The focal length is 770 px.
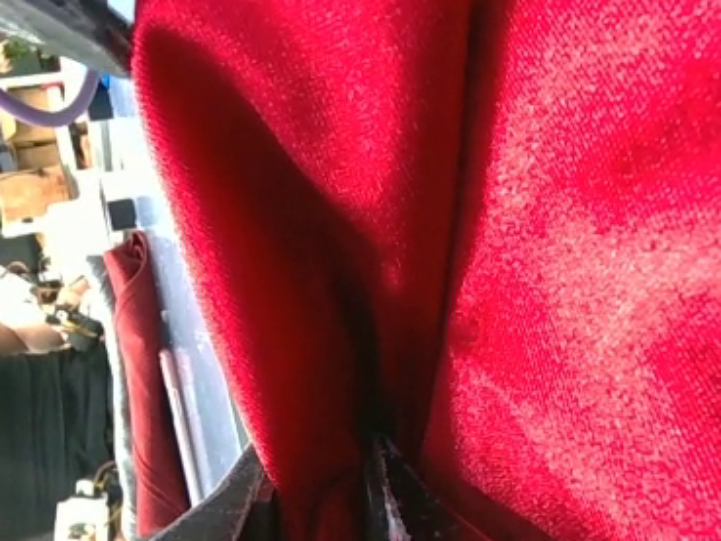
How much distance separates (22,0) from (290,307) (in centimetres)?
5.4

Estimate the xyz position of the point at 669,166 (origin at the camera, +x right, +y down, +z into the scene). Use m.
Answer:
(0.032, -0.011, 0.081)

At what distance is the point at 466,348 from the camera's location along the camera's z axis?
0.12 meters

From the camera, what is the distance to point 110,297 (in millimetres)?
644

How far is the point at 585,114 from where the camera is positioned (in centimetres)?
8.8

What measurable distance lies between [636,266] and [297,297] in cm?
5.2

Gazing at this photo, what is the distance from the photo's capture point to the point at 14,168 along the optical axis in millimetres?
3164

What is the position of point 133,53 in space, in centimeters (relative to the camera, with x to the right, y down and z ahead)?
(-3.0, -2.9, 10.3)

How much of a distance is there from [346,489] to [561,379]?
4.5cm

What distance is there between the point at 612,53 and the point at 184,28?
0.06m

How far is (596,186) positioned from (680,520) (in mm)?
39

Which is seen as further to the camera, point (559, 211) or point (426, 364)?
point (426, 364)

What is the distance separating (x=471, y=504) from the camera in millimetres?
118

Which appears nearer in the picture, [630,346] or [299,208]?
[630,346]

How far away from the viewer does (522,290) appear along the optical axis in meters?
0.10

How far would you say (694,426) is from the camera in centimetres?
8.2

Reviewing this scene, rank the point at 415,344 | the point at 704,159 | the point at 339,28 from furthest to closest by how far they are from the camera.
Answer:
the point at 415,344
the point at 339,28
the point at 704,159

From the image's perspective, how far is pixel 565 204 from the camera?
0.307 ft

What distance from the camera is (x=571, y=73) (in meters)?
0.09

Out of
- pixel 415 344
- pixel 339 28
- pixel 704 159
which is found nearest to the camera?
pixel 704 159

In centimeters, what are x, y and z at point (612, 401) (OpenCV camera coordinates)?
(3.0, 1.6, 9.2)

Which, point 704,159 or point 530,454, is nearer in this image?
point 704,159

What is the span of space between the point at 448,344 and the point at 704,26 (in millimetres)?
58
